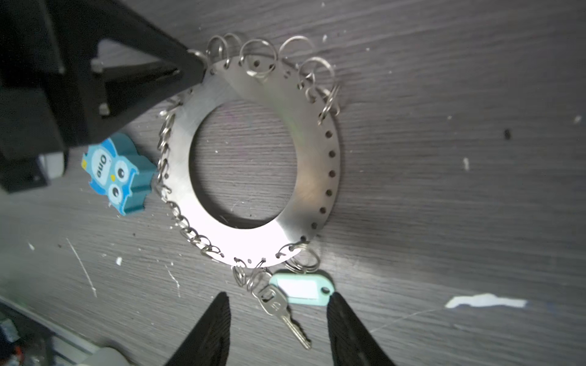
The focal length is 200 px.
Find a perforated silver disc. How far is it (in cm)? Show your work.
Location: (273, 92)
Edges: (244, 262), (261, 79)
Apparent size = √((261 - 244)² + (262 - 79)²) = 184 px
True size ≈ 12.5 cm
Depth = focal length · true size / apparent size = 200 · 12.5 / 184 = 13.6 cm
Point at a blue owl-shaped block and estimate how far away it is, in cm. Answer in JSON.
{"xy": [121, 170], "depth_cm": 17.5}
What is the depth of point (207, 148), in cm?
16.2
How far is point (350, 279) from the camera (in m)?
0.135
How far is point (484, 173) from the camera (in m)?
0.104
